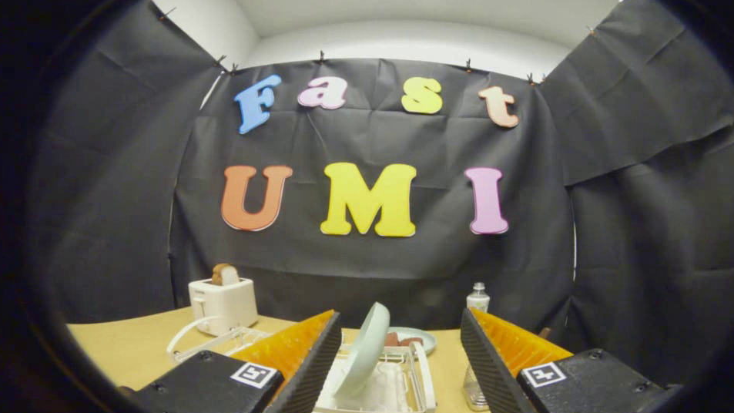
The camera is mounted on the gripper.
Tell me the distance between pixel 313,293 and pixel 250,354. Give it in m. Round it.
0.82 m.
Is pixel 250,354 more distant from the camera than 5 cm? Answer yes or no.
Yes.
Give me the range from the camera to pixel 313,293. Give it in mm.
835 mm.
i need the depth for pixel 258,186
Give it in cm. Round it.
94 cm.
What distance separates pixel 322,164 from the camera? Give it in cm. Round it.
96 cm.
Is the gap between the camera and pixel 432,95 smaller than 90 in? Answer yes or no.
Yes.
